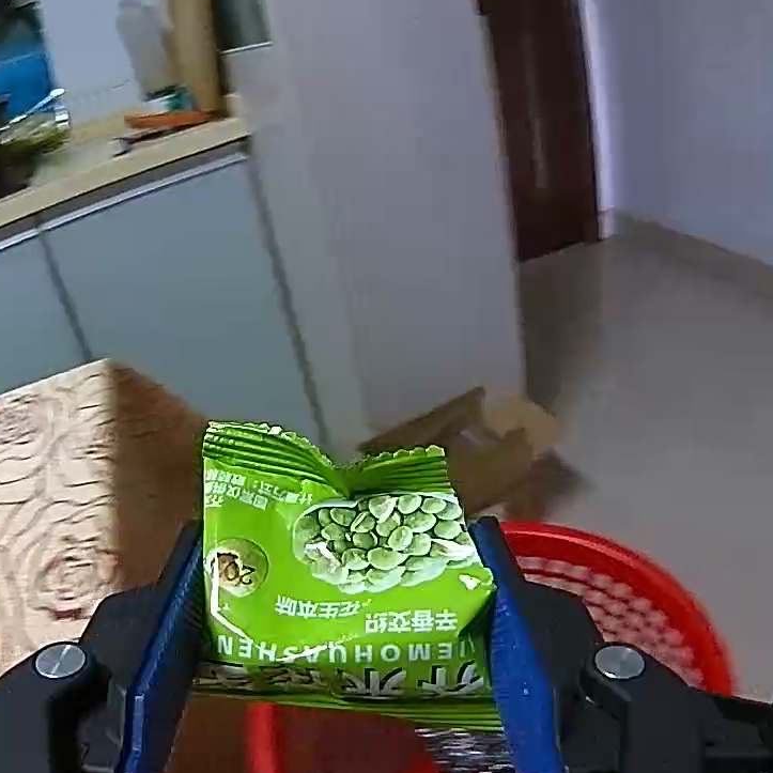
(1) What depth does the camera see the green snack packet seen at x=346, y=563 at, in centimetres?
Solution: 10.2 cm.
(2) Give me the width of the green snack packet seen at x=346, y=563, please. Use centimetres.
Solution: 4.5 cm.
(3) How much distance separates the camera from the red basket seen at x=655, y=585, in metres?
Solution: 0.271 m.
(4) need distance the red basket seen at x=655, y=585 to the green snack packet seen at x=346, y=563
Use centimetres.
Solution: 23.3 cm.
